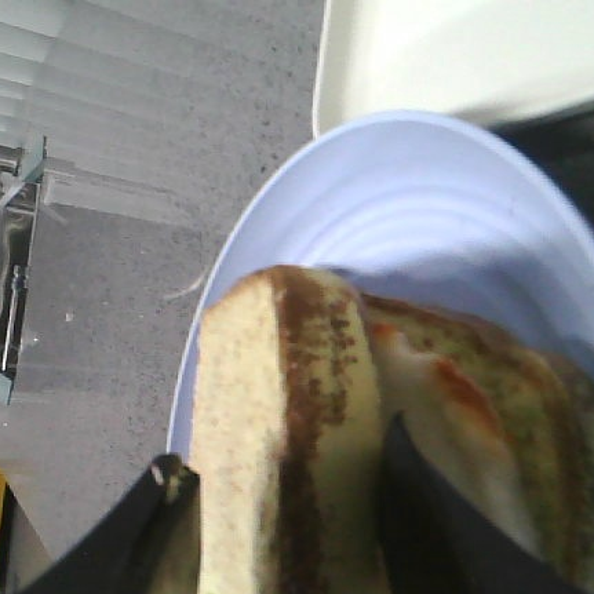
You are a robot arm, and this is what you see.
**Question:** If the end effector should aim straight at the white tray located at (488,62), what in-plane move is needed? No need to be exact.
**Answer:** Right: 0.05 meters / up: 0.07 meters

**Question:** If the end effector should aim straight at the plate located at (415,203), what in-plane move is needed? No need to be exact.
**Answer:** Right: 0.04 meters / up: 0.04 meters

**Question:** Would the plate located at (415,203) remain out ahead of the end effector after it moves 0.1 meters forward?
**Answer:** No

**Question:** How far is the white tray located at (488,62) in front of your fingers, counting only the gripper's forward direction? No need to be exact.
**Answer:** Approx. 0.08 meters

